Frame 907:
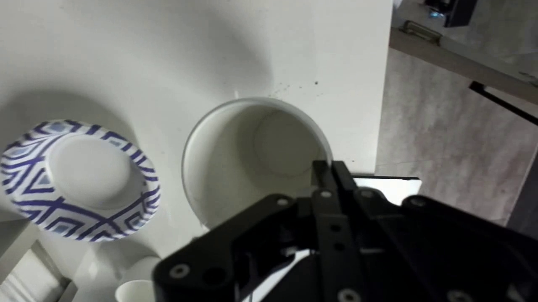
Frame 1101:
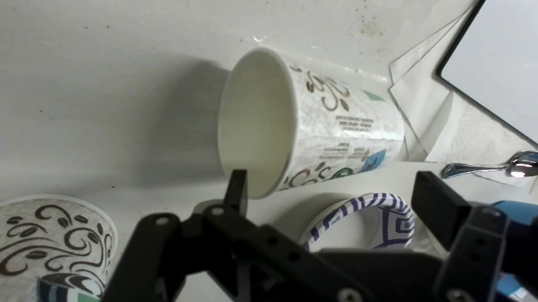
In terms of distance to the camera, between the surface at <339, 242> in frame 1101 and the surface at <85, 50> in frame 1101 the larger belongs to the surface at <339, 242> in frame 1101.
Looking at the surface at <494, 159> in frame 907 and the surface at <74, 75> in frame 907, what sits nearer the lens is the surface at <74, 75> in frame 907.
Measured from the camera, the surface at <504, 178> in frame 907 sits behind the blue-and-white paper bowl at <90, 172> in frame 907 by 118.2 centimeters.
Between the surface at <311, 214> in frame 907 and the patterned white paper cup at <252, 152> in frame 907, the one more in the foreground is the surface at <311, 214> in frame 907.
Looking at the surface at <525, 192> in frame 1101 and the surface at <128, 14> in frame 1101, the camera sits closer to the surface at <128, 14> in frame 1101.
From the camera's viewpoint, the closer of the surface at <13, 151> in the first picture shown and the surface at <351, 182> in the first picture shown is the surface at <351, 182> in the first picture shown.
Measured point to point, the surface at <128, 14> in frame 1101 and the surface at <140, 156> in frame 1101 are 9.0 centimeters apart.
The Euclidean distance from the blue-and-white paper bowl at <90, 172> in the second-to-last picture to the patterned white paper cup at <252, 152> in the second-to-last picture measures 21.2 centimeters.
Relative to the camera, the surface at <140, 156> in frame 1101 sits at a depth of 21.2 centimeters.
